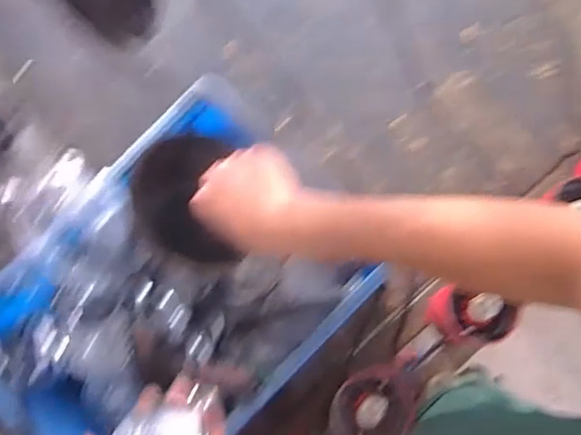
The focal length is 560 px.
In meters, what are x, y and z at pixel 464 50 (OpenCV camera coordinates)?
(0.242, -0.231, 0.775)

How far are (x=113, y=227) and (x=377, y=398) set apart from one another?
330 mm

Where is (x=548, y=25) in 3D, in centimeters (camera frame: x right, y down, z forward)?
(33.6, -24.9, 71.7)

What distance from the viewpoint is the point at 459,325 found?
0.544 m

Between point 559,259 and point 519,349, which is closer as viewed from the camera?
point 559,259

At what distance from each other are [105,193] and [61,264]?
93 mm

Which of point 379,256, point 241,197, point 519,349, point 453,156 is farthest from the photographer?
point 519,349

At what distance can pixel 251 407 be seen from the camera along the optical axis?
0.551m

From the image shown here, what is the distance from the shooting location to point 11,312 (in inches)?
25.08

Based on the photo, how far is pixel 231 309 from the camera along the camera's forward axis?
0.678 metres

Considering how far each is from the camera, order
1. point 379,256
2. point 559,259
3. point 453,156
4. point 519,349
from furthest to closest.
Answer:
point 519,349 > point 453,156 > point 379,256 > point 559,259

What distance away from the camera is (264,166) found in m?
0.500

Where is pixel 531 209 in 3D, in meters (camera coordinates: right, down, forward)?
(0.167, -0.006, 0.371)

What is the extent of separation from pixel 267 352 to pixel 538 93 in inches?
19.77

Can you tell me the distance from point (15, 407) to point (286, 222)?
0.389m

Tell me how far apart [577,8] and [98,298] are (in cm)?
66.6

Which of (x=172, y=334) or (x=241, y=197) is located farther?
(x=172, y=334)

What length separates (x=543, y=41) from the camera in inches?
28.69

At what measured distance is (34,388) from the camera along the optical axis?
0.643 m

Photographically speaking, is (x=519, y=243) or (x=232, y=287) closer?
(x=519, y=243)

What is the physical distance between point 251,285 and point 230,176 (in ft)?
0.660

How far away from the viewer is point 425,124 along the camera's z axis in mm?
727

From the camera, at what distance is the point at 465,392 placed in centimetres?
54.3
